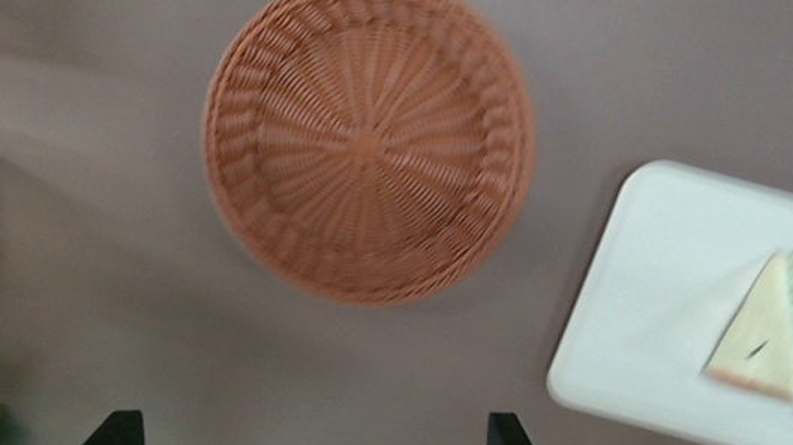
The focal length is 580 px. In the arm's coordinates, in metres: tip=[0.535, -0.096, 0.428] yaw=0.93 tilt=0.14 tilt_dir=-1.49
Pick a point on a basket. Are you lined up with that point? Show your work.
Basket: at (368, 120)
Spot straight below the gripper: (393, 179)
Error right in the image ~ -0.024 m
Error up in the image ~ 0.056 m
Image right, in the arm's axes = (cos(yaw), sin(yaw)) = (cos(0.93), sin(0.93)) = (0.598, 0.802)
Image up, in the arm's axes = (-sin(yaw), cos(yaw)) = (-0.802, 0.598)
Move = error right * image right + error up * image up = -0.024 * (0.598, 0.802) + 0.056 * (-0.802, 0.598) = (-0.059, 0.014) m
Goal = tip + move = (0.535, -0.096) + (-0.059, 0.014) = (0.476, -0.082) m
Length of the move = sqrt((-0.059)**2 + 0.014**2) = 0.061 m
Lined up (within 0.02 m)? 0.061 >= 0.02, so no
